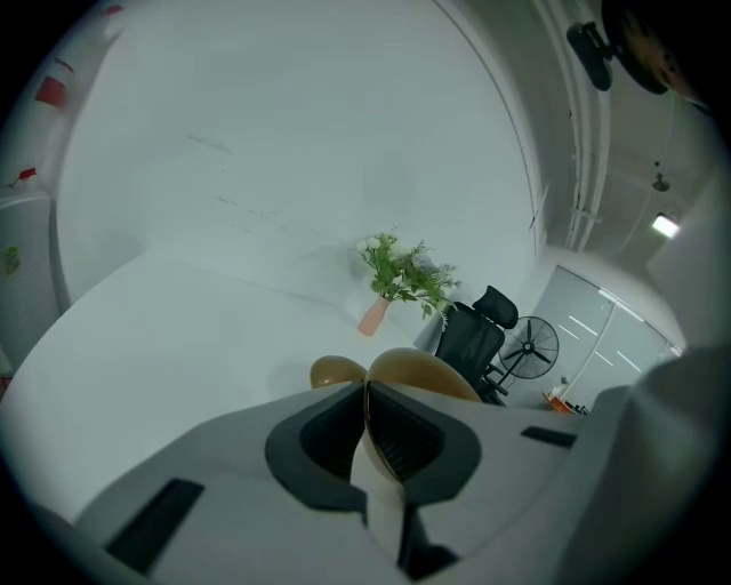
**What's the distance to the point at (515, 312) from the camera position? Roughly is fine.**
35in from the camera.

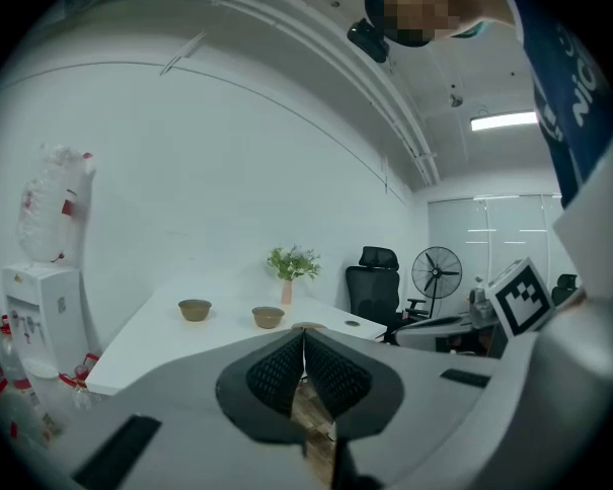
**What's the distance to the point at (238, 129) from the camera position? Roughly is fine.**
31in from the camera.

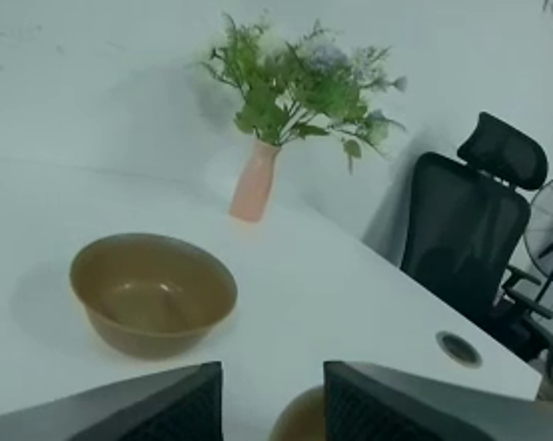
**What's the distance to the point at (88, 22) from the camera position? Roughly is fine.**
14in from the camera.

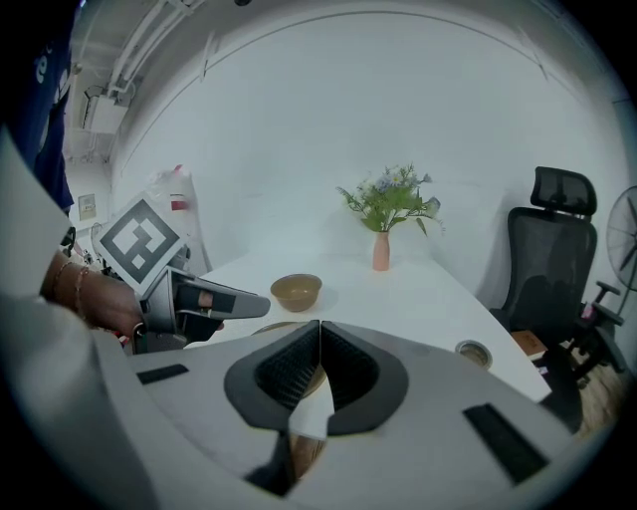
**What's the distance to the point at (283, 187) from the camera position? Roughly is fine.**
26in from the camera.

